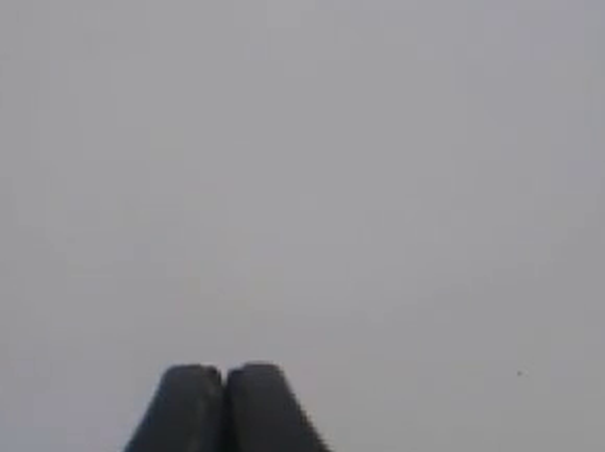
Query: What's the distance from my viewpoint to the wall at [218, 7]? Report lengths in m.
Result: About 0.679 m.
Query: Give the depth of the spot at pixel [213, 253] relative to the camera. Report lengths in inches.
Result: Around 28.2 in.
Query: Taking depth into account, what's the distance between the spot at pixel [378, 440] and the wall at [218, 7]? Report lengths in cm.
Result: Best guess: 32.3 cm.
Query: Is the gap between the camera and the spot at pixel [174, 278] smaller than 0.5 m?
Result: Nope
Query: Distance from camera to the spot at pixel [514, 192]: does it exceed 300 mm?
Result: Yep
